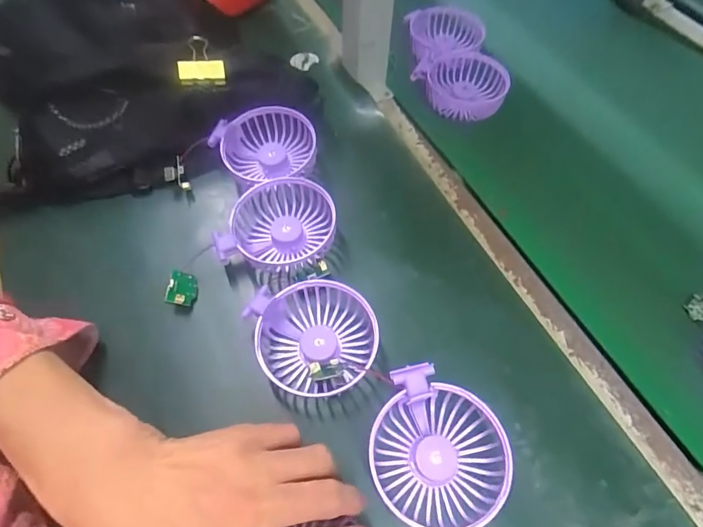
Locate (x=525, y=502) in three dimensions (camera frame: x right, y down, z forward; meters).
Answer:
(0.117, 0.160, 0.298)

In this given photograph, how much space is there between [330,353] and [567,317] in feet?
0.648

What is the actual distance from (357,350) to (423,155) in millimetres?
220

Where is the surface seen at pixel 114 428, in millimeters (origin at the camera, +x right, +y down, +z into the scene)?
(-131, 92, 246)

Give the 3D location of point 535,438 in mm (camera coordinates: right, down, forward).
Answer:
(131, 124, 316)

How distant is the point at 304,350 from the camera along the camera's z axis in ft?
1.117

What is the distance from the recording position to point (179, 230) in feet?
1.362

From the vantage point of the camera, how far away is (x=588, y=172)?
83.5 cm

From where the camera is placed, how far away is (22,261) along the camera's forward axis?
39.5cm

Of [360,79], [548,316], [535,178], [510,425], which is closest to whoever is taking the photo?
[510,425]

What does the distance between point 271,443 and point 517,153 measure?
740 millimetres

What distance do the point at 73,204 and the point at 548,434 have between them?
45.3 centimetres

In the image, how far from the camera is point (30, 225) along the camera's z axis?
1.343 feet

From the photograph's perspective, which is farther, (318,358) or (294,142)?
(294,142)

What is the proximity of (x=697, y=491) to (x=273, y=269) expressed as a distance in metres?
0.347

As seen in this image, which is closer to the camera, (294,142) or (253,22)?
(294,142)

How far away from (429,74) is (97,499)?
1.572 feet

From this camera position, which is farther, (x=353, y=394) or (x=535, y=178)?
(x=535, y=178)

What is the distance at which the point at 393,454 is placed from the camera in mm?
311

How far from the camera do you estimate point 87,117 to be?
1.311 feet

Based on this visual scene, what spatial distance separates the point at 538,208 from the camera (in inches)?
35.59

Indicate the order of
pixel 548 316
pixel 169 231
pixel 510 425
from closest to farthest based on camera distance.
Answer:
pixel 510 425
pixel 548 316
pixel 169 231

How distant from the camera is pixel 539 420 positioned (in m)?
0.322
